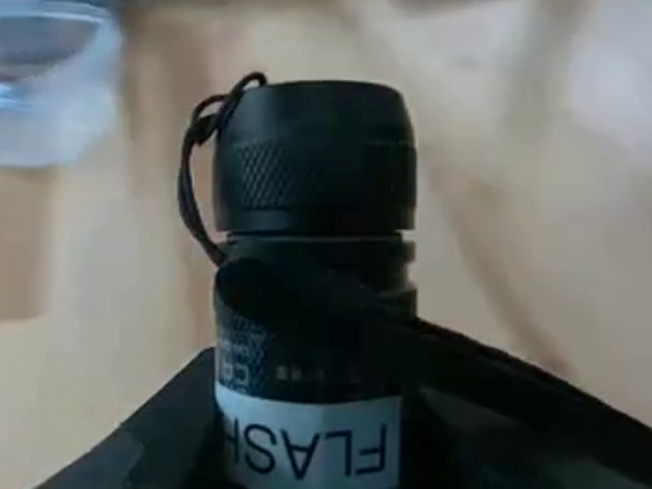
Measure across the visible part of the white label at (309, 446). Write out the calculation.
True size ≈ 2.2 cm
Opposite edges: (225, 441), (398, 452)
Size in the image = √((398 − 225)² + (452 − 441)²) = 173 px
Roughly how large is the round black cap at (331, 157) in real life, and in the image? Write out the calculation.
True size ≈ 2.6 cm
Opposite edges: (215, 157), (415, 157)
Size in the image = 415 − 215 = 200 px
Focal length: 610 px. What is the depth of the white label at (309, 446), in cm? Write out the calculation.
Distance = focal length × true size ÷ size in the image = 610 × 2.2 ÷ 173 = 7.8 cm
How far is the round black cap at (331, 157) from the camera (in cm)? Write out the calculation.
Distance = focal length × true size ÷ size in the image = 610 × 2.6 ÷ 200 = 7.9 cm
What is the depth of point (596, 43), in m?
0.354
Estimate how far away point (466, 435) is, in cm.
7.2
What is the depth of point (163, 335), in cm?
22.0
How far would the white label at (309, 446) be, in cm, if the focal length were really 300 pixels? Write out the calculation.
Distance = focal length × true size ÷ size in the image = 300 × 2.2 ÷ 173 = 3.8 cm
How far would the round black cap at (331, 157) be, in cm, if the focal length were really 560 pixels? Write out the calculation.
Distance = focal length × true size ÷ size in the image = 560 × 2.6 ÷ 200 = 7.3 cm
